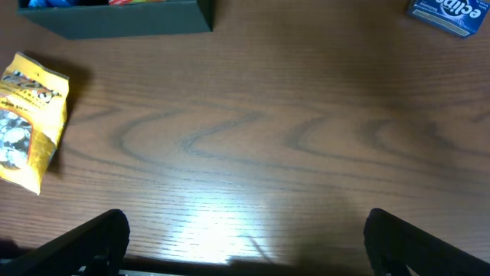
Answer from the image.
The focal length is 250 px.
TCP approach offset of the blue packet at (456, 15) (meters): 0.25
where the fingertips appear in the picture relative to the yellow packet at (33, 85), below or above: below
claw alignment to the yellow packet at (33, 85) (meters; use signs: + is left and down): +0.27, +0.00
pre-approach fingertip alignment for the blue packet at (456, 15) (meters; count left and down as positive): -0.24, -0.08
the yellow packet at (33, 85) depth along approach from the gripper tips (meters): 0.24
